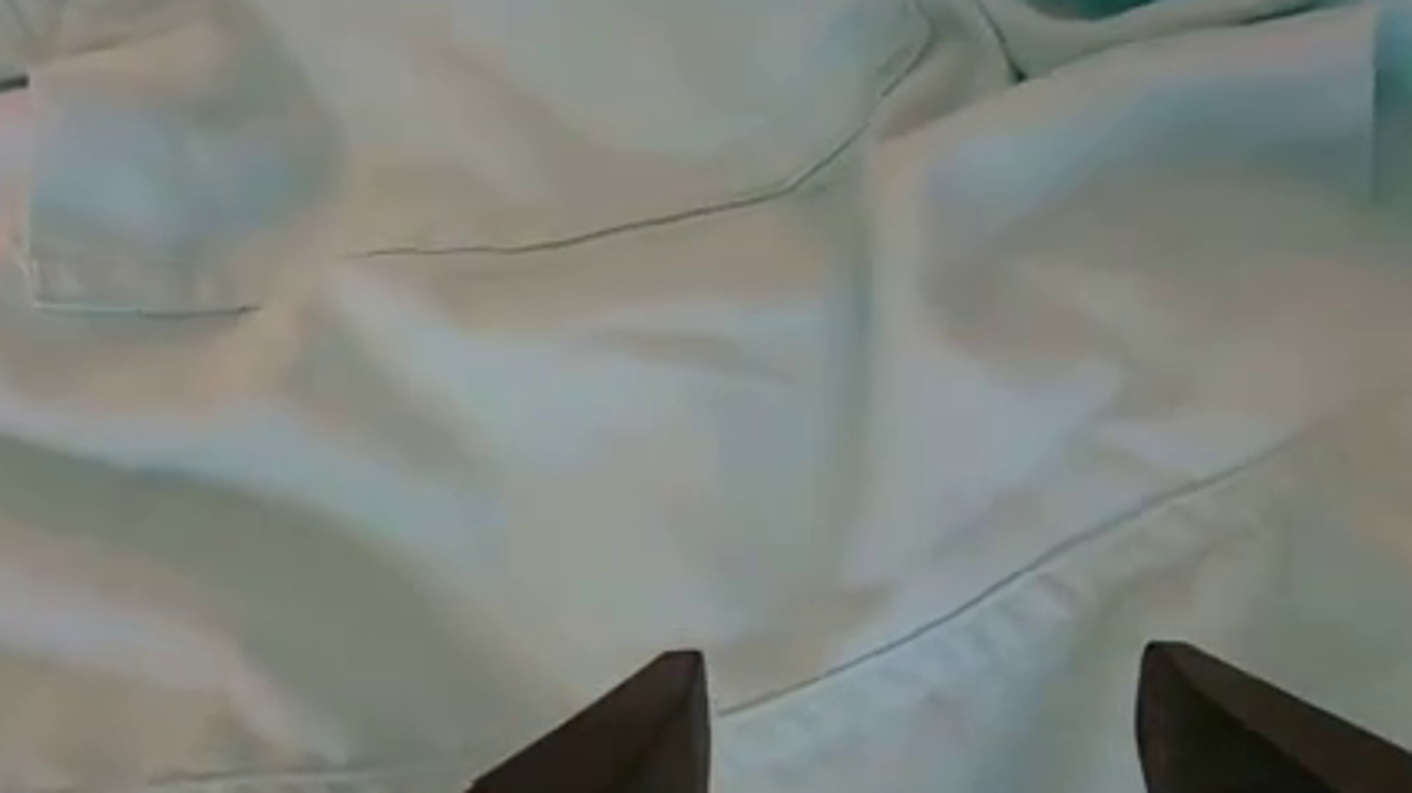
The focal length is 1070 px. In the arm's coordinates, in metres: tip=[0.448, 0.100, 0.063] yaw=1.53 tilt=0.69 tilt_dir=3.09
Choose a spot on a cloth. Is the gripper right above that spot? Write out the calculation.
Cloth: at (593, 213)
Going straight down, the gripper lands at: (881, 785)
Offset right in the image ≈ -0.053 m
Offset up in the image ≈ 0.104 m
Image right, in the arm's axes = (cos(yaw), sin(yaw)) = (cos(1.53), sin(1.53)) = (0.041, 0.999)
Image up, in the arm's axes = (-sin(yaw), cos(yaw)) = (-0.999, 0.041)
Move = offset right × image right + offset up × image up = -0.053 × (0.041, 0.999) + 0.104 × (-0.999, 0.041) = (-0.106, -0.049) m
Goal = tip + move = (0.448, 0.100) + (-0.106, -0.049) = (0.342, 0.051) m
Distance to move = √((-0.106)² + (-0.049)²) = 0.117 m
Lined up (within 0.02 m)? 0.117 ≥ 0.02, so no
